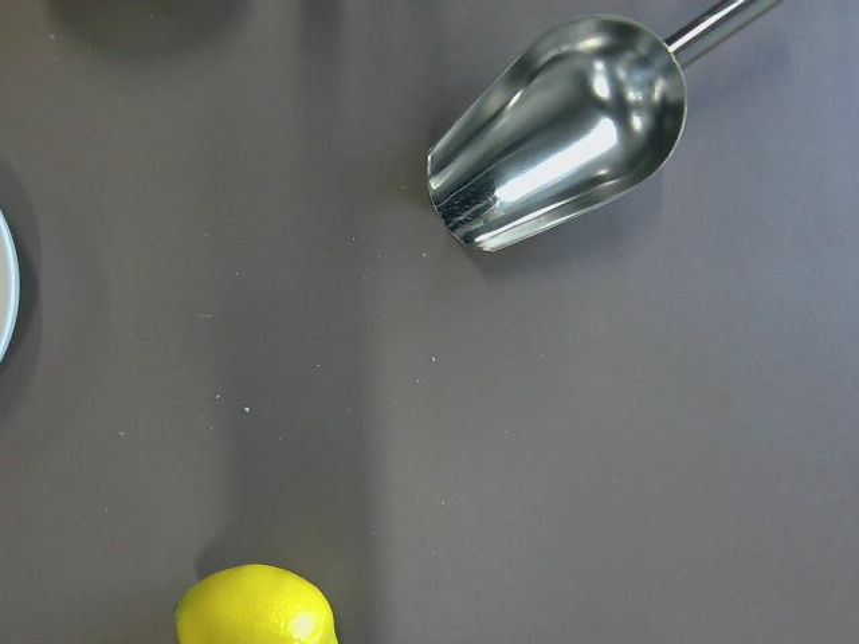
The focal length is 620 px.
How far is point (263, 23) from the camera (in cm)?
38.1
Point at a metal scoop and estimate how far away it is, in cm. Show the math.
Location: (564, 126)
Edges: (537, 39), (662, 164)
Apparent size = sqrt((662 - 537)**2 + (164 - 39)**2) = 177 px
True size ~ 9.5 cm
Distance from the camera = focal length * true size / apparent size = 620 * 9.5 / 177 = 33.3 cm
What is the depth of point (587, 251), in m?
0.371
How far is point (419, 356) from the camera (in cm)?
37.5
